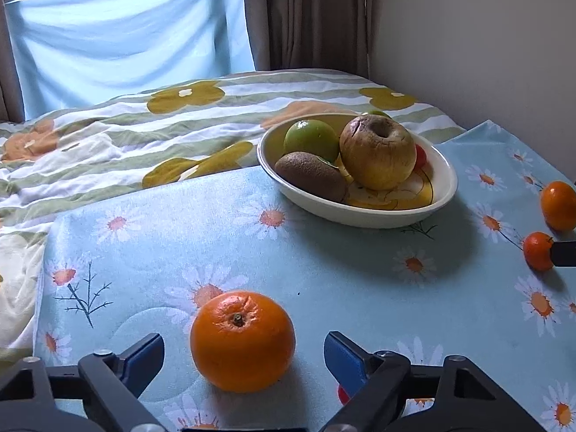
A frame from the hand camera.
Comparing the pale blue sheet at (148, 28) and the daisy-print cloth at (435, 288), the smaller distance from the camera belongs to the daisy-print cloth.
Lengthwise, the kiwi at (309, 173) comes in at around 2.4 in.
